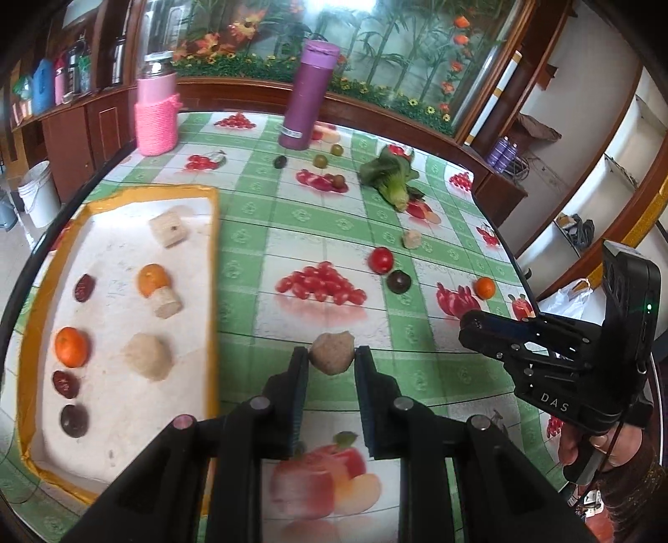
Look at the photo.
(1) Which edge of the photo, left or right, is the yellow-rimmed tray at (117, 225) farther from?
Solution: right
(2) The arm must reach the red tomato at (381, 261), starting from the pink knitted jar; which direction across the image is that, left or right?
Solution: right
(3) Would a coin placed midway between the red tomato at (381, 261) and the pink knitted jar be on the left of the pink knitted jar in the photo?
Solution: no
